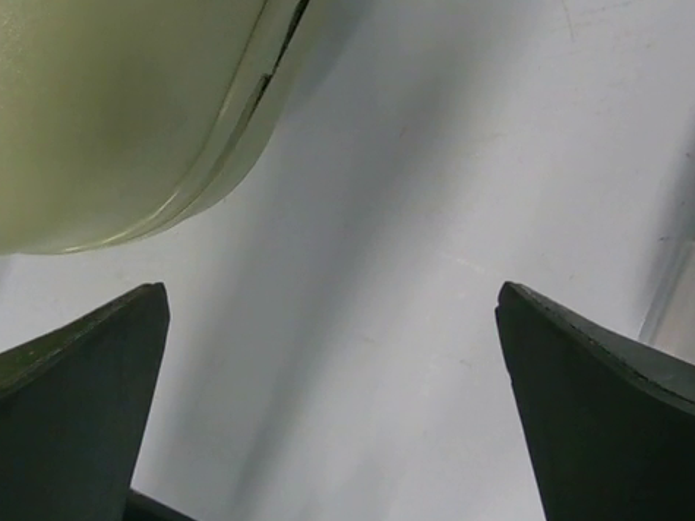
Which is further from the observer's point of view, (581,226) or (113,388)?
(581,226)

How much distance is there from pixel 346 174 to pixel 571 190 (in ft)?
0.43

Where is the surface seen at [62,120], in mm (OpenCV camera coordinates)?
(-77, -38, 150)

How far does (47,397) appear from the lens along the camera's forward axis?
89 mm

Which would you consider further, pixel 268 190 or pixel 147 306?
pixel 268 190

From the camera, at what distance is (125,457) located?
0.402ft

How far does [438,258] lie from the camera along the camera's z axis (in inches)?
13.54

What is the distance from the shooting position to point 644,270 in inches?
12.94

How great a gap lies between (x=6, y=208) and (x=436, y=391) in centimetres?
26.9

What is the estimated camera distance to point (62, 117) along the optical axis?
0.15 metres

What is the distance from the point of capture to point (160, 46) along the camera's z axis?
158 millimetres

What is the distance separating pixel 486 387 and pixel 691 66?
0.703 feet

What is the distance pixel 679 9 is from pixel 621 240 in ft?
0.42

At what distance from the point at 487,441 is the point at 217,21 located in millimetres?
293

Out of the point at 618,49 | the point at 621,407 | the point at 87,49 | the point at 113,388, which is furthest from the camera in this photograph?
the point at 618,49

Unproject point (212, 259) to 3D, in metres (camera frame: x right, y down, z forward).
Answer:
(-0.086, -0.002, 0.363)

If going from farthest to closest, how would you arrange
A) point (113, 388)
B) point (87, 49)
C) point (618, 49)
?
point (618, 49) → point (87, 49) → point (113, 388)

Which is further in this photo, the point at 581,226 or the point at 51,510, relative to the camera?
the point at 581,226

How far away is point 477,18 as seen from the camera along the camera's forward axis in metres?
0.32

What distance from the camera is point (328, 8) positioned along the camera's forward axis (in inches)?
12.82

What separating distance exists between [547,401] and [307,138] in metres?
0.25

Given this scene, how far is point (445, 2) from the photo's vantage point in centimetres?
31.8

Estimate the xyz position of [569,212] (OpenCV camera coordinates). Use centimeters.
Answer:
(12.7, -2.8, 32.9)
